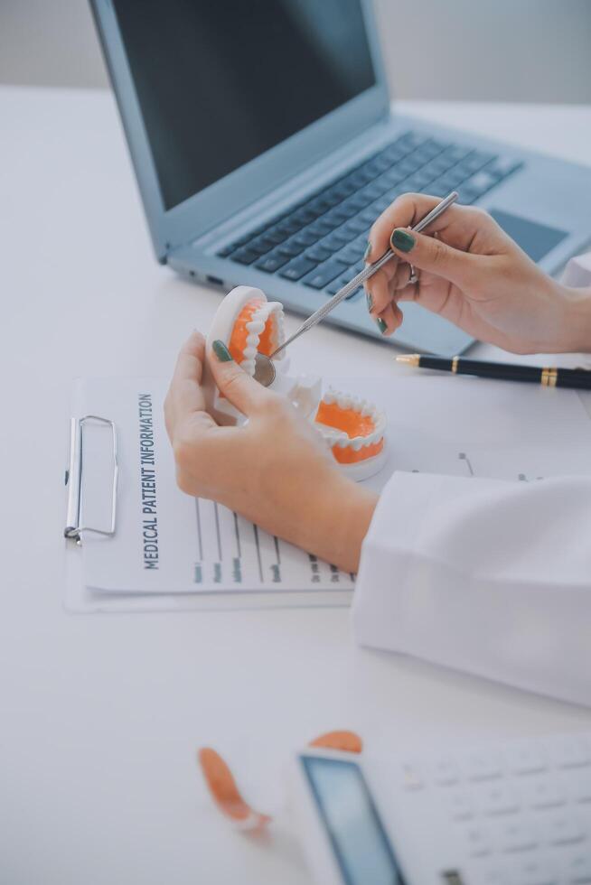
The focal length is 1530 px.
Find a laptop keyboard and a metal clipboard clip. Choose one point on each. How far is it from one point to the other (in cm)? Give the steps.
Laptop keyboard: at (355, 208), depth ≈ 116.4 cm
Metal clipboard clip: at (78, 479), depth ≈ 89.4 cm
Offset across the image ≈ 26.4 cm
Depth offset = 116.4 - 89.4 = 27.0 cm
Distance = √(offset across the image² + depth offset²) = √(26.4² + 27.0²) = 37.8 cm
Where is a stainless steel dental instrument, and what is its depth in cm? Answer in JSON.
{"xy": [342, 293], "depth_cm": 97.0}
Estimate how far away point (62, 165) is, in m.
1.248
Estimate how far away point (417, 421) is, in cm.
97.0
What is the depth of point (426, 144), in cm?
128.1
